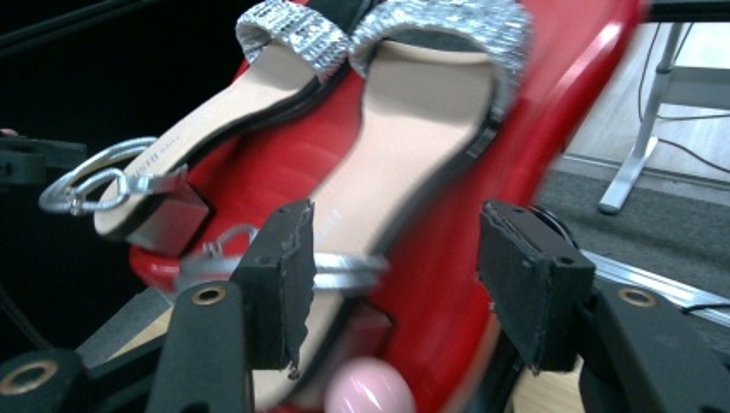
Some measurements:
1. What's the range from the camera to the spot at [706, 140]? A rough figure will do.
approx. 161 cm
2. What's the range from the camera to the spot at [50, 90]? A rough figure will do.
approx. 96 cm
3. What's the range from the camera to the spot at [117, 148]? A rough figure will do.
approx. 27 cm
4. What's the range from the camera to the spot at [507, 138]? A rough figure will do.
approx. 19 cm
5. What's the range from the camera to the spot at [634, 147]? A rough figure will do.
approx. 156 cm
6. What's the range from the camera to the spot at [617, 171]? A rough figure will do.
approx. 158 cm
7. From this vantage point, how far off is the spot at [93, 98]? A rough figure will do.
approx. 105 cm
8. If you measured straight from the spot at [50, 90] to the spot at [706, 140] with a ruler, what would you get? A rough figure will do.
approx. 239 cm
